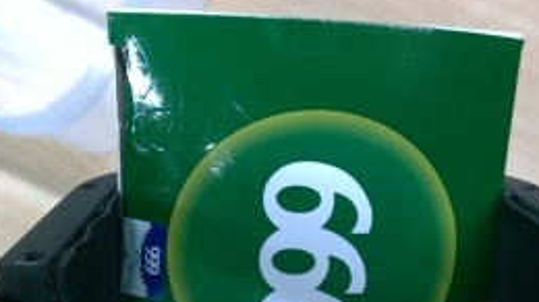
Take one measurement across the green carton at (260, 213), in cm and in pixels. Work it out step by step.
Actual span ≈ 7.0 cm
Opposite edges: (123, 213), (496, 213)
Apparent span = 496 - 123 = 373 px
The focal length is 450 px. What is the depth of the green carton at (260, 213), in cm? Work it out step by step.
Distance = focal length · actual span / apparent span = 450 · 7.0 / 373 = 8.4 cm
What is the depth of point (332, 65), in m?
0.080
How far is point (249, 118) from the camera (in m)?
0.081
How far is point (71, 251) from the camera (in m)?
0.069
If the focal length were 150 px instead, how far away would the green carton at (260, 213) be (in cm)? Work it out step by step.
Distance = focal length · actual span / apparent span = 150 · 7.0 / 373 = 2.8 cm
